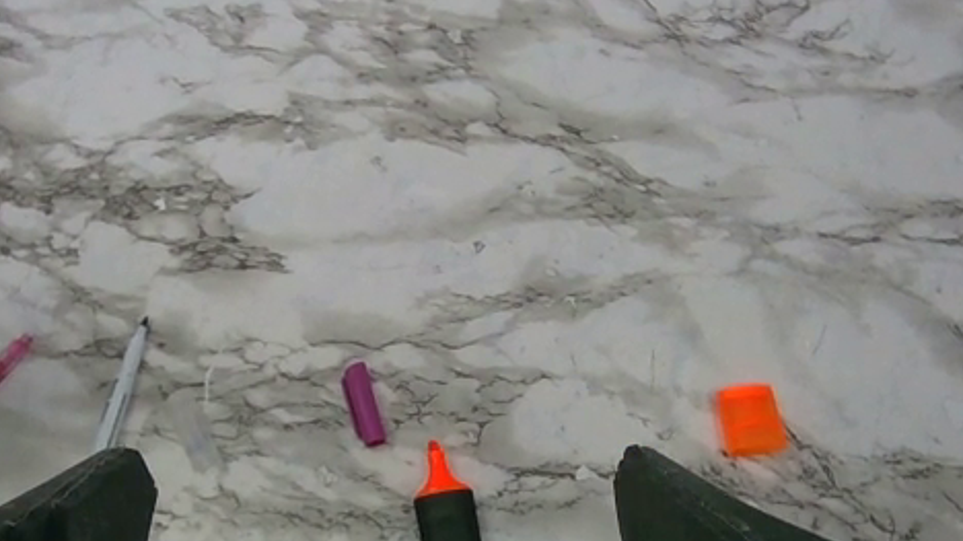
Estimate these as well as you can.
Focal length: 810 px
<question>Is the magenta-purple cap at (359, 398) beyond where the jaws end up after a 200 mm advance along their pointing direction? Format: JSON</question>
<answer>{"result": false}</answer>
<question>how far do the fingers have to go forward to get to the black marker at (447, 507)
Report lengths in mm. Format: JSON</question>
<answer>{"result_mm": 104}</answer>
<question>Estimate the camera's range to the orange cap at (754, 428). Report lengths in mm. Format: JSON</question>
<answer>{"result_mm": 370}</answer>
<question>Figure out whether the black marker at (447, 507) lies left or right of the hand. Format: JSON</question>
<answer>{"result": "right"}</answer>
<question>Relative to the TCP, is the orange cap at (754, 428) off to the right? Format: JSON</question>
<answer>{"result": true}</answer>
<question>The magenta-purple cap at (359, 398): left or right of the hand? Format: JSON</question>
<answer>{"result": "left"}</answer>
